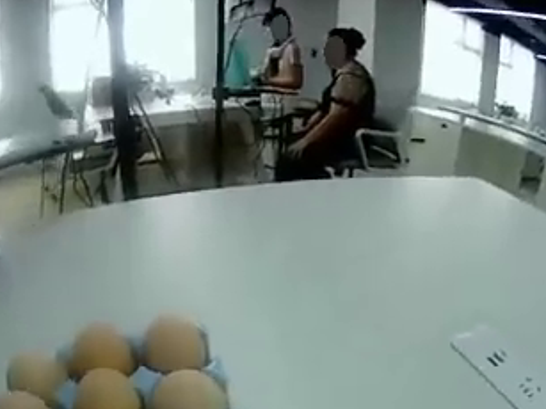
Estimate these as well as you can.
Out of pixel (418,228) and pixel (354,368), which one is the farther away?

Pixel (418,228)

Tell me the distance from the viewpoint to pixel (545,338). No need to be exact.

About 297 mm

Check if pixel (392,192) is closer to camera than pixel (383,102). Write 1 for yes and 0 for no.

1

